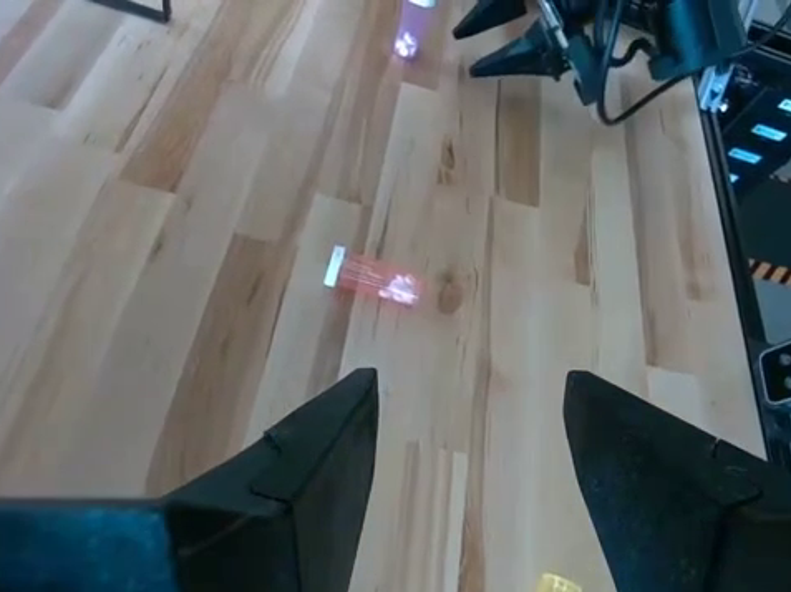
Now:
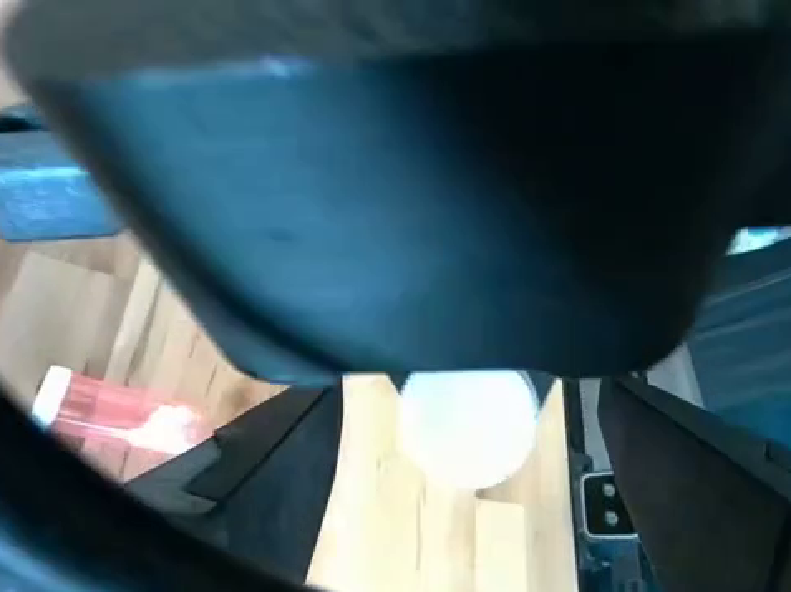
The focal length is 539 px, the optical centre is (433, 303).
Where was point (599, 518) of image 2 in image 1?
[779, 385]
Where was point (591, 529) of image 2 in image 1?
[772, 398]
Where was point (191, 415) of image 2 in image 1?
[417, 278]
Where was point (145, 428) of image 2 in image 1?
[389, 287]
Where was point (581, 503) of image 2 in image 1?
[761, 381]
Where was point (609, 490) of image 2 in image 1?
[785, 359]
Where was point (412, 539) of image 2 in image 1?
hidden
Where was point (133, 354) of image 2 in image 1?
[378, 244]
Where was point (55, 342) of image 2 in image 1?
[335, 236]
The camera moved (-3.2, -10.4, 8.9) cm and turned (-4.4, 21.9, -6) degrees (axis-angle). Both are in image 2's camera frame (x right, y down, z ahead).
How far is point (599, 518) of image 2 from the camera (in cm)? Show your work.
Match in image 1: (779, 385)
Lens distortion: small
Corrected for the turn = (779, 385) rotated by (4.4, -21.9, 6) degrees = (528, 355)
Shift in y = 355 − 518 = -163 px
Pixels from centre = 355 − 303 = 52 px
Depth = (focal length × move down − pixels from centre × move ahead) / shift = (539 × (-10.4) − 52 × 8.9) / (-163) = (-5605.6 − 462.8) / (-163) = -6068.4 / (-163) = 37.2 cm
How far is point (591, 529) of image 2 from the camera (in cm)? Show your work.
Match in image 1: (772, 398)
Lens distortion: small
Corrected for the turn = (772, 398) rotated by (4.4, -21.9, 6) degrees = (521, 365)
Shift in y = 365 − 529 = -164 px
Pixels from centre = 365 − 303 = 62 px
Depth = (focal length × move down − pixels from centre × move ahead) / shift = (539 × (-10.4) − 62 × 8.9) / (-164) = (-5605.6 − 551.8) / (-164) = -6157.4 / (-164) = 37.5 cm
